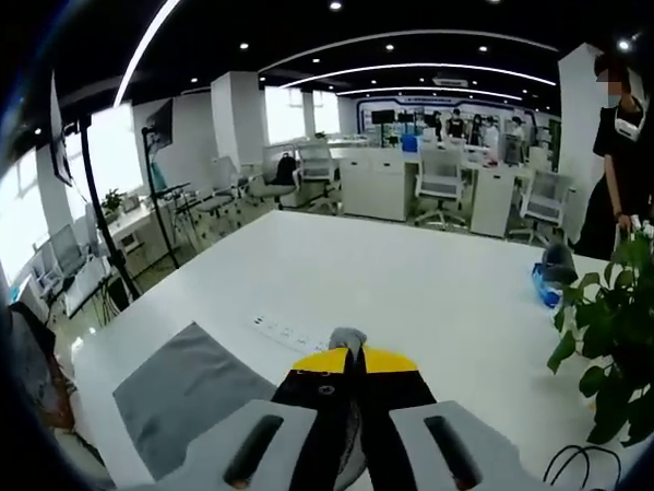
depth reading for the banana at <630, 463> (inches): Not in the image
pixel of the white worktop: <402, 284>
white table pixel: <424, 295>
